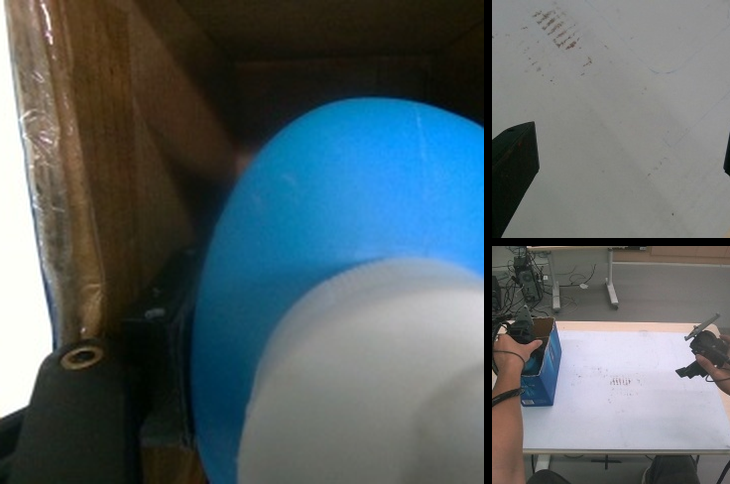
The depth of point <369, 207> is seven centimetres.
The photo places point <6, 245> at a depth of twenty-six centimetres.
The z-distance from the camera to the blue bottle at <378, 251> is seven centimetres.
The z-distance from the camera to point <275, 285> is seven centimetres.
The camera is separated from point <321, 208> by seven centimetres.
